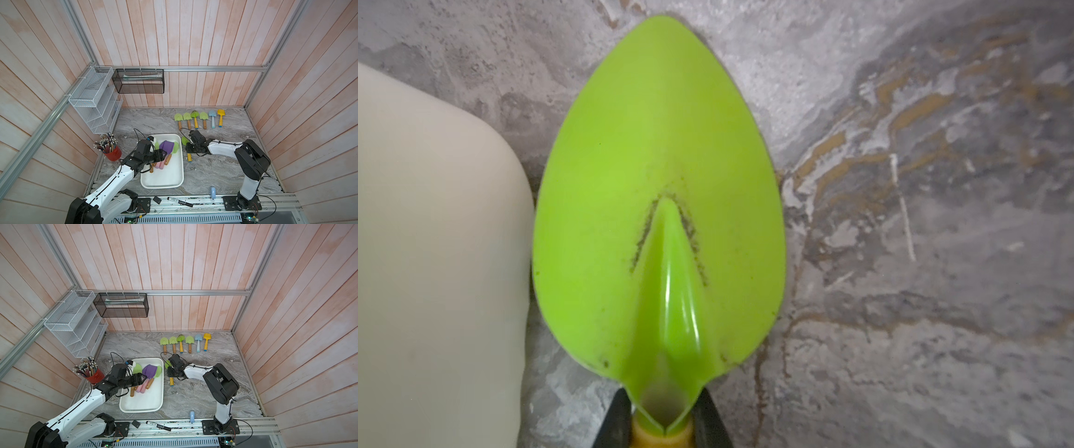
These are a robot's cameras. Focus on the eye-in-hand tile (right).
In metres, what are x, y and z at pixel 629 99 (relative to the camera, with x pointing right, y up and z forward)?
(-0.026, 0.034, 0.089)

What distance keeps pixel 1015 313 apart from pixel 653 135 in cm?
9.9

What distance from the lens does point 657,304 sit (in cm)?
7.7

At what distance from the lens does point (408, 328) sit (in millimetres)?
57

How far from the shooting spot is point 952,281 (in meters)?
0.091

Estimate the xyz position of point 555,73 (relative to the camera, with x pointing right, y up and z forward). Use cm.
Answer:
(-6.4, 5.5, 11.5)

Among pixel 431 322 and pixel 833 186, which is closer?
pixel 431 322

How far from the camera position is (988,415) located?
0.295ft

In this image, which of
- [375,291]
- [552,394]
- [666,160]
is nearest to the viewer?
[375,291]

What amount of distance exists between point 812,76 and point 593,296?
86 mm

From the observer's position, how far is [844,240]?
9.6cm

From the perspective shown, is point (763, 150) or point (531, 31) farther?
point (531, 31)

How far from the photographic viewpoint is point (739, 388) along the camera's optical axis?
3.98 inches

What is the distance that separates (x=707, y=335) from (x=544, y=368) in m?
0.083

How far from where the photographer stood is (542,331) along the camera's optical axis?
0.115 m

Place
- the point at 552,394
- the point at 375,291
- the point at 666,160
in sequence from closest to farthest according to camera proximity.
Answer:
the point at 375,291 < the point at 666,160 < the point at 552,394

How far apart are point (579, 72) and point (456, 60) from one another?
7.0 centimetres

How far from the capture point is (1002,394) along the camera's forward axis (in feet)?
0.293

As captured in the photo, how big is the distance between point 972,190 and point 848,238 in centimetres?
3.0

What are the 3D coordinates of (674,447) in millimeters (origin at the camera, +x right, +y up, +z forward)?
(-10, -49, 71)

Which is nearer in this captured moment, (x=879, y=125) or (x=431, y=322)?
(x=431, y=322)

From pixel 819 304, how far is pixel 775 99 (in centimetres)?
5.9

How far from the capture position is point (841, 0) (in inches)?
3.77
